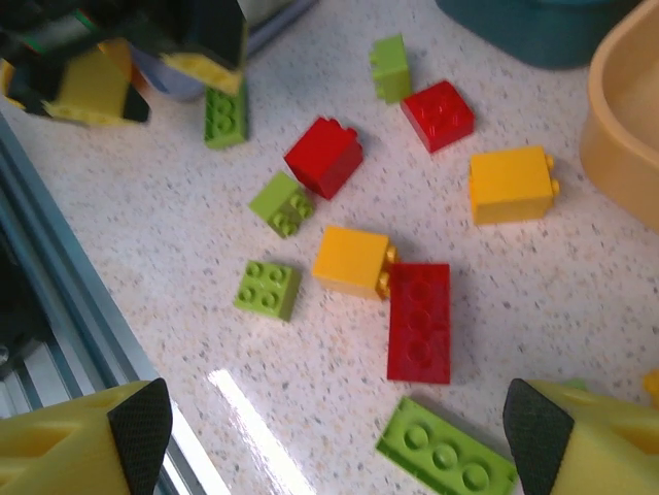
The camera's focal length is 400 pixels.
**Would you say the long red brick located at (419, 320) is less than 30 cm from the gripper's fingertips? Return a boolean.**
true

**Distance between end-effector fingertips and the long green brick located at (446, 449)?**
approx. 5.3 in

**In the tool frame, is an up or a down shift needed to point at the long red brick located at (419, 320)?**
down

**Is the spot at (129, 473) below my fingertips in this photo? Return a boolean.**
true

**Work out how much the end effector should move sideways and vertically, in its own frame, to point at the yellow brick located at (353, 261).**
right by 0.4 in / down by 1.3 in

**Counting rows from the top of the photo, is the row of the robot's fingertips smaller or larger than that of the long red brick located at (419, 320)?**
larger

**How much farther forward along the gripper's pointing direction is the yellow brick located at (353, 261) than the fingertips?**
approx. 5.2 in

